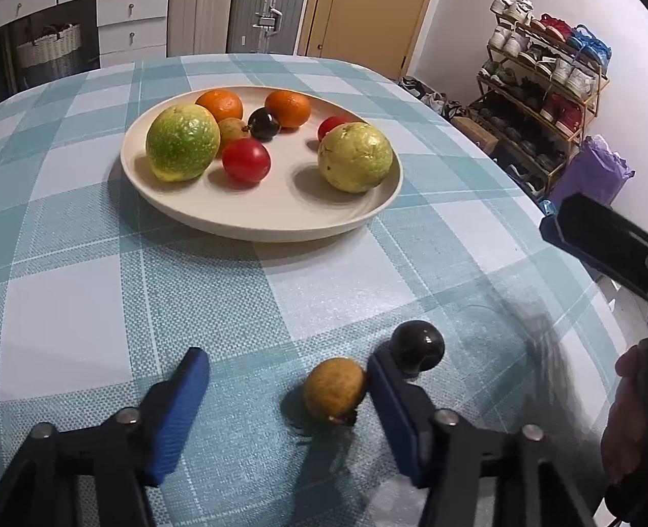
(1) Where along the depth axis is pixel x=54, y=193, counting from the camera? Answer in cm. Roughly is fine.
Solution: 17
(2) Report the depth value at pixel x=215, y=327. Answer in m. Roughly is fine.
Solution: 0.14
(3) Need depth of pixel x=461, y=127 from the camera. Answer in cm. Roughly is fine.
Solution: 150
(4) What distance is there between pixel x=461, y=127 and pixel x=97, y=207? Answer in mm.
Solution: 1772
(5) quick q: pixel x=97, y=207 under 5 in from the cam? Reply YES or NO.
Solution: NO
